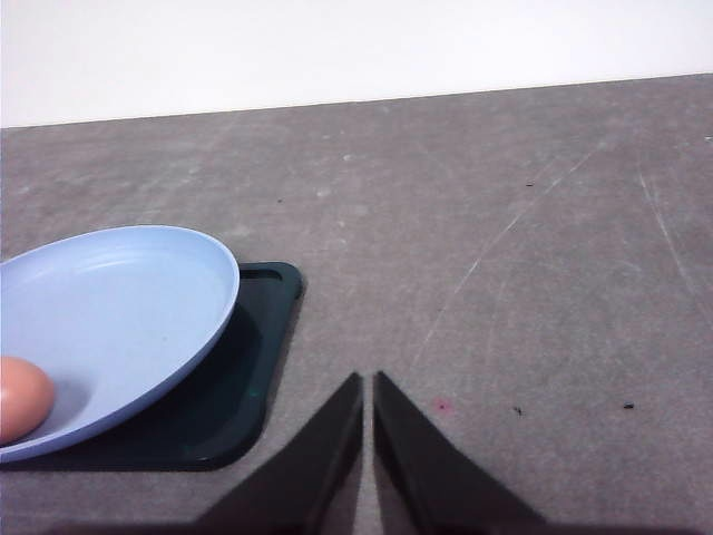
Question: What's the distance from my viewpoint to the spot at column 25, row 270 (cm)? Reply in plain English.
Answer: It's about 35.1 centimeters away.

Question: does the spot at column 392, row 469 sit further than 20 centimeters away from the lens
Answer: No

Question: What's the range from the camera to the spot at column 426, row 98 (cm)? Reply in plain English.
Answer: The camera is 67.1 centimeters from the spot at column 426, row 98.

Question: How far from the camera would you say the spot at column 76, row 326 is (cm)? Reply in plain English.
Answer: Estimated at 32.2 centimeters.

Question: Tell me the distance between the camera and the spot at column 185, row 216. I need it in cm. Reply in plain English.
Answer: 45.2 centimeters.

